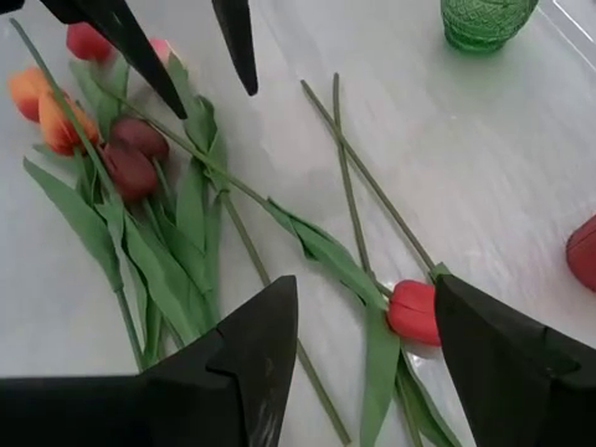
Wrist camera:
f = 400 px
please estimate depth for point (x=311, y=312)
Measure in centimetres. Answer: ~25.7 centimetres
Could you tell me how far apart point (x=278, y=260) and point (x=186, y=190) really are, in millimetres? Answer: ~81 millimetres
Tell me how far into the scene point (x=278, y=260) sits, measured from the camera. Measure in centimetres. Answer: ~27.4 centimetres
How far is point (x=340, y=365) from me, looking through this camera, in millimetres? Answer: ~241 millimetres
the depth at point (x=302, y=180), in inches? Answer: ~11.8 inches
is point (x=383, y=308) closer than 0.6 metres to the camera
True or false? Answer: true
